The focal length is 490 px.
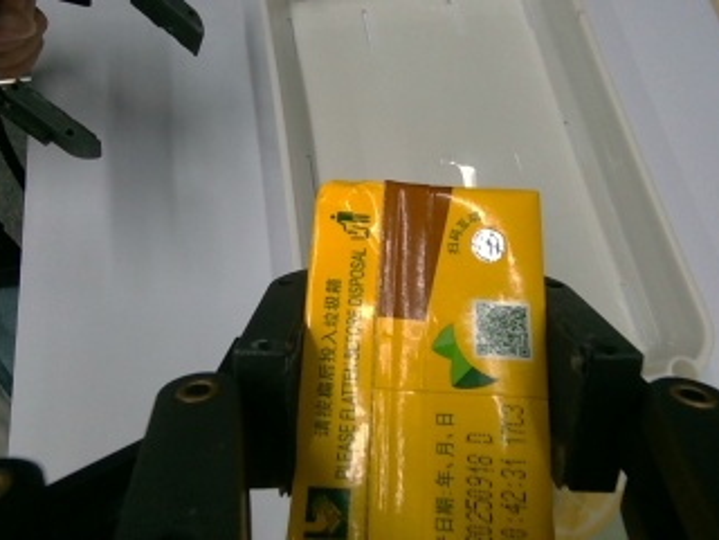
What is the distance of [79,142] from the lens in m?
0.211

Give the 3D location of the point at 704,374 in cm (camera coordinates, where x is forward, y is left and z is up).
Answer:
(26.9, -19.3, -5.9)

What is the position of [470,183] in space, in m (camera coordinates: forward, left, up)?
(0.306, -0.070, 0.054)

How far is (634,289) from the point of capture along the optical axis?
0.277 meters

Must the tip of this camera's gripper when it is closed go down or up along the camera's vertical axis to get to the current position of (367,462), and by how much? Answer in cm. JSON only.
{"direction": "down", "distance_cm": 2.1}

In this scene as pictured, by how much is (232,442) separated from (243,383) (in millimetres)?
14

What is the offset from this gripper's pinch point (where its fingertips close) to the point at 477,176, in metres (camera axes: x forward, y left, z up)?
(0.196, -0.065, 0.068)

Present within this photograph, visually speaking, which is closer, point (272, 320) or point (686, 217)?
point (272, 320)

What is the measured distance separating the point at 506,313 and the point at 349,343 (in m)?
0.027

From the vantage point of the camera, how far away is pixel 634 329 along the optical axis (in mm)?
271

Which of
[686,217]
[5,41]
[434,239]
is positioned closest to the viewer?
[434,239]

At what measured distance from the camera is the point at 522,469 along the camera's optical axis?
2.90 inches

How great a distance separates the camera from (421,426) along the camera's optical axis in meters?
0.076

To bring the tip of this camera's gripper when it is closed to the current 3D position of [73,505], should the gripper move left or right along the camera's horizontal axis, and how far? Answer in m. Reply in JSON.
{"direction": "left", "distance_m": 0.046}

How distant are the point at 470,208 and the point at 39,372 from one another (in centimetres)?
27.9

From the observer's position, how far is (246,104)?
0.332 meters

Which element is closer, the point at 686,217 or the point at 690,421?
the point at 690,421

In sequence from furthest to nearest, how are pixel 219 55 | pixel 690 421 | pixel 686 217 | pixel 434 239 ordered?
pixel 219 55 > pixel 686 217 > pixel 434 239 > pixel 690 421

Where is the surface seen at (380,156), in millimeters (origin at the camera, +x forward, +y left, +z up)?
(315, -14, 73)

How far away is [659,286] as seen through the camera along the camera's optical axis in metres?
0.262

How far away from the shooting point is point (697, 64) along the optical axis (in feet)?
1.103

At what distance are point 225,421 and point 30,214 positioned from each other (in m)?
0.311

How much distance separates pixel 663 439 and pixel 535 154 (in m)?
0.281

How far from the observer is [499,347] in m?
0.080

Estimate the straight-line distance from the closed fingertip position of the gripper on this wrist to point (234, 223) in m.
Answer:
0.212

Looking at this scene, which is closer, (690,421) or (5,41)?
(690,421)

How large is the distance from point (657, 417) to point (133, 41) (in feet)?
1.303
